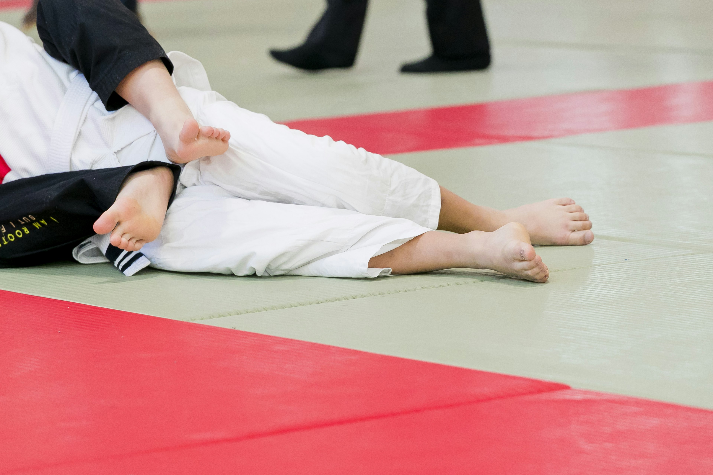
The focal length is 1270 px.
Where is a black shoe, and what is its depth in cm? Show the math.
Pixel: (448, 64)
Edge pixels: (401, 68), (490, 61)
Span in the image = sqrt((490 - 401)^2 + (68 - 61)^2) = 89 px
Physical span ≈ 29.9 cm
Distance from the camera = focal length * physical span / span in the image = 1270 * 29.9 / 89 = 426.7 cm
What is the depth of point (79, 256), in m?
2.161
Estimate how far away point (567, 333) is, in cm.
180.5
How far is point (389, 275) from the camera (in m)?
2.062
